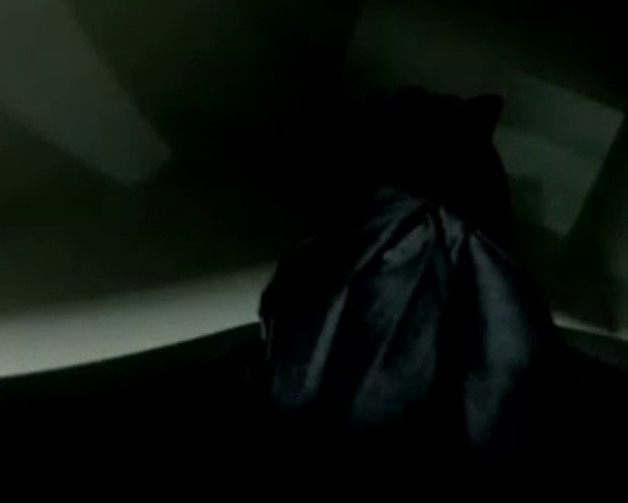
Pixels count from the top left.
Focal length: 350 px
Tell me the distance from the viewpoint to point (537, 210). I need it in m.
0.286 m.
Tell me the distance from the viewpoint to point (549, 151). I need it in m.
0.262 m.
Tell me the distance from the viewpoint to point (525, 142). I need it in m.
0.266 m.
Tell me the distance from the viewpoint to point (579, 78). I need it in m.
0.220 m.
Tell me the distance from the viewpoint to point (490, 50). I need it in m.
0.239 m.
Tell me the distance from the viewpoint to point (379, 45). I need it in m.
0.272 m.
